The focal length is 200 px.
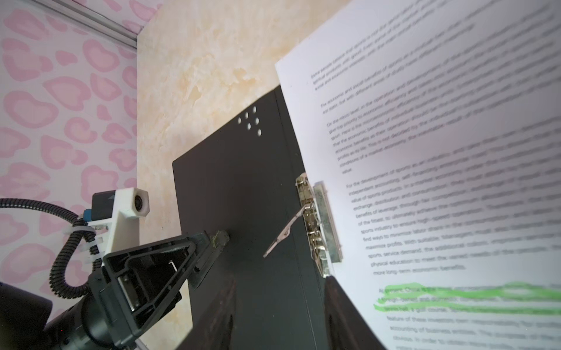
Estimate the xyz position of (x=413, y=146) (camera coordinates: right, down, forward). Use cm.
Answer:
(10.2, -2.0, 14.9)

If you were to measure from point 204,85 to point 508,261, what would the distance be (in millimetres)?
379

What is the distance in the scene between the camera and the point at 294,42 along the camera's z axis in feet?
0.718

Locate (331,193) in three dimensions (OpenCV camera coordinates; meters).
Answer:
(0.050, 0.016, 0.185)

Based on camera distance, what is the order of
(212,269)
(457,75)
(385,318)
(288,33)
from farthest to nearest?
(212,269) → (288,33) → (385,318) → (457,75)

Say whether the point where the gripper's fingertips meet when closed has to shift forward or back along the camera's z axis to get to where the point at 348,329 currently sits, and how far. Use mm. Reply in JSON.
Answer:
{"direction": "back", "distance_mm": 31}

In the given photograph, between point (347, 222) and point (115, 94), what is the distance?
2.169ft

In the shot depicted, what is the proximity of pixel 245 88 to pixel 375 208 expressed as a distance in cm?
21.1

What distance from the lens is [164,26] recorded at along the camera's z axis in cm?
41.4

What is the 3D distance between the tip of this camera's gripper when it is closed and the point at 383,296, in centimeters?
11.5

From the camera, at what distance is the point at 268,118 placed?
0.238 metres

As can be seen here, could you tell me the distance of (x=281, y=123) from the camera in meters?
0.227

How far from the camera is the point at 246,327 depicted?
0.829 ft

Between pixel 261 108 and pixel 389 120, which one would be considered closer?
pixel 389 120

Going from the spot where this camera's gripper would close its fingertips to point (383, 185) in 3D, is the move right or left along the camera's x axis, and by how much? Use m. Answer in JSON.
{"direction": "right", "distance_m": 0.087}

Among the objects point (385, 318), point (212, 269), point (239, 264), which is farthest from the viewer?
point (212, 269)

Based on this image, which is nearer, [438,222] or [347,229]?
[438,222]

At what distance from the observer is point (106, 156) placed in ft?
1.673

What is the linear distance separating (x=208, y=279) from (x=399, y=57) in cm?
34.7

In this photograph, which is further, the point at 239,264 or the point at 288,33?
the point at 239,264

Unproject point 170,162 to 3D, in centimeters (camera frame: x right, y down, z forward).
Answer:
(-21.2, -2.3, 38.4)

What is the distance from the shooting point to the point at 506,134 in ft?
0.396

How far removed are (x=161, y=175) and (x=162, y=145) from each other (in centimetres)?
5.8

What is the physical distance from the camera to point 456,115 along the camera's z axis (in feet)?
0.441

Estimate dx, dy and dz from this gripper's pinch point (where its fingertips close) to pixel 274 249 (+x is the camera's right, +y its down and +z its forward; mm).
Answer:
(-4, 30, 133)

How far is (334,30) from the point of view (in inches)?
7.57

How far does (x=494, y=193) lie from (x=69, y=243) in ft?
1.205
